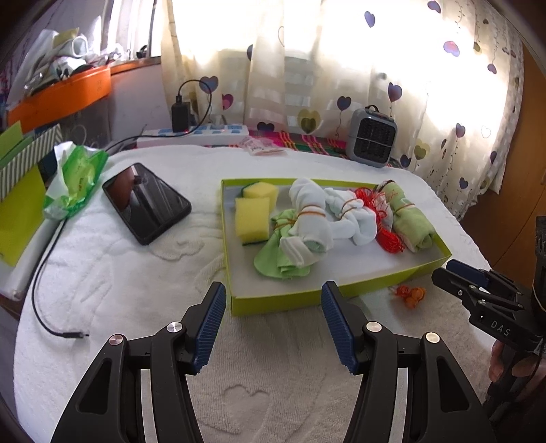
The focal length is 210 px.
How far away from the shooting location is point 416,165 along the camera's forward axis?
601mm

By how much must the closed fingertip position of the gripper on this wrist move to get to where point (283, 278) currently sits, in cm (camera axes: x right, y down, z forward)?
(1.0, 0.7, 5.2)

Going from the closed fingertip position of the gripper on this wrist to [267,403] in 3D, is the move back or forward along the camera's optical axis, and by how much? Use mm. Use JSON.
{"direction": "back", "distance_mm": 19}

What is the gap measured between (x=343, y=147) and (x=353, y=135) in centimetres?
11.3

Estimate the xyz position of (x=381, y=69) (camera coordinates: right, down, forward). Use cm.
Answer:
(30.1, -44.6, 38.9)

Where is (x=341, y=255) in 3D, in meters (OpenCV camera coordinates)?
(0.074, 0.026, 0.217)

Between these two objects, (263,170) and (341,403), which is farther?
(263,170)

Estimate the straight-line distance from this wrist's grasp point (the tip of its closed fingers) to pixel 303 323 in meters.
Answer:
0.060

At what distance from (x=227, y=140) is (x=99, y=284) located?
0.362m

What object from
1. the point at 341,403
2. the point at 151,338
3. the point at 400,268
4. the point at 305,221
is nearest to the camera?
the point at 151,338

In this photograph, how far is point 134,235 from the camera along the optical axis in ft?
0.623

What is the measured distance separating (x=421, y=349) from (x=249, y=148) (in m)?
0.383

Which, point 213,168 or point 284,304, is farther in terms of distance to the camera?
point 213,168

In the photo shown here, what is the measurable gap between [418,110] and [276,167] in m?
0.489

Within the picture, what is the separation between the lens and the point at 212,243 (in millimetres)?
210

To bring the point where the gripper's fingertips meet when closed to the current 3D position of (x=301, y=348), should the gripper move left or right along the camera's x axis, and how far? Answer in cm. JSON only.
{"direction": "right", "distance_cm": 2.3}

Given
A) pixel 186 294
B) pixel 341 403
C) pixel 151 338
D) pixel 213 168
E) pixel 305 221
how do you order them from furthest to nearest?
pixel 213 168, pixel 305 221, pixel 186 294, pixel 341 403, pixel 151 338

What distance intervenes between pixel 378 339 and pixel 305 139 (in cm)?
52.9

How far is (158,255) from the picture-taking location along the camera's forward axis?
18.7cm

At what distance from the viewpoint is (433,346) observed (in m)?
0.053

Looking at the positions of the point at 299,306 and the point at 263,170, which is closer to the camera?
the point at 299,306

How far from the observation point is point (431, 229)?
0.215 meters

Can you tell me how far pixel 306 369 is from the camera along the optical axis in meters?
0.135

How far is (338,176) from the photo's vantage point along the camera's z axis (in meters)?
0.358

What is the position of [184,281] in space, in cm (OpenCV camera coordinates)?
(-7.9, 4.5, 17.4)

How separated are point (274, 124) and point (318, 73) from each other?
0.184 m

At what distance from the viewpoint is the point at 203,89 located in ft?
1.226
